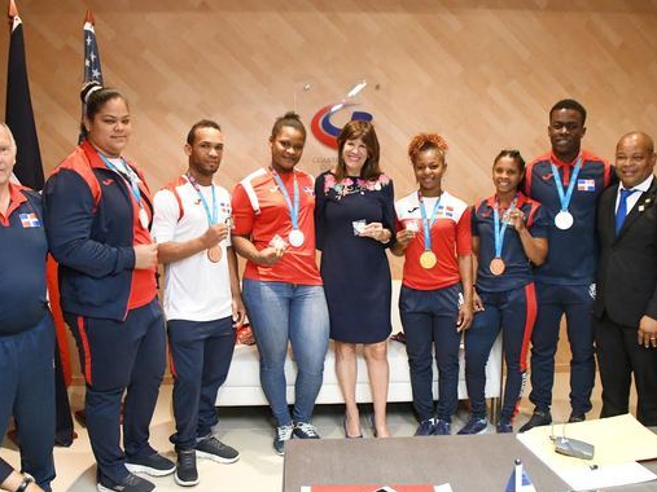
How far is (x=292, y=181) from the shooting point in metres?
3.36

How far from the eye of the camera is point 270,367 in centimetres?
349

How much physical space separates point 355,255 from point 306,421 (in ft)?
3.35

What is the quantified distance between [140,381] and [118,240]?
2.48 feet

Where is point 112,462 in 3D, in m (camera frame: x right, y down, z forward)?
(-1.04, 1.04, 3.05)

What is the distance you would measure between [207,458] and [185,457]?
24cm

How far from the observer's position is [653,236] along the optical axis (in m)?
3.07

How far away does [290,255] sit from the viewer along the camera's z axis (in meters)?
3.34

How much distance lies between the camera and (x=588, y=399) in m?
3.63

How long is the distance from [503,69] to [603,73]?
2.54 feet

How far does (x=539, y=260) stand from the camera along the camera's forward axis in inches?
137

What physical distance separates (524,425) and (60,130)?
3.69 meters

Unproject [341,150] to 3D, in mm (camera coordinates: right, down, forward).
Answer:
(68, -500, 3326)

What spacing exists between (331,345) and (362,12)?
2.41 meters

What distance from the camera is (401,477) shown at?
1.65 meters

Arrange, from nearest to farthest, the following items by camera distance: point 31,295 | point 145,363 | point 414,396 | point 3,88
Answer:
point 31,295
point 145,363
point 414,396
point 3,88

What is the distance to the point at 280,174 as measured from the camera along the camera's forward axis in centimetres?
337

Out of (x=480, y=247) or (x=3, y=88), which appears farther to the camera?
(x=3, y=88)

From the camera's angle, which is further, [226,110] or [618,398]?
[226,110]

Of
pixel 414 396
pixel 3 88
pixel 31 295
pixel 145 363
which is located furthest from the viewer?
pixel 3 88

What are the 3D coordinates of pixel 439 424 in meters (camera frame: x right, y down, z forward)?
(0.64, 1.02, 3.62)

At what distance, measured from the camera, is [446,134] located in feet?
15.6
